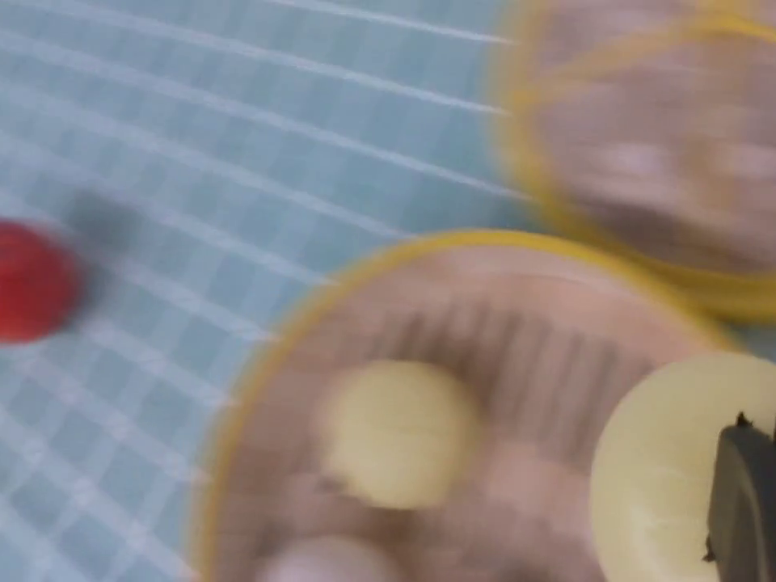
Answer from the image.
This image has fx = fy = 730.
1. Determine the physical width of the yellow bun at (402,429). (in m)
0.057 m
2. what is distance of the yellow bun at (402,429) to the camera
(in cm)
26.2 cm
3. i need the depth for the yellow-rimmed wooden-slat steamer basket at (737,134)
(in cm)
28.7 cm
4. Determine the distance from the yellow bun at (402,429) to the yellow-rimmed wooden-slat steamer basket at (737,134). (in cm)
17.1 cm
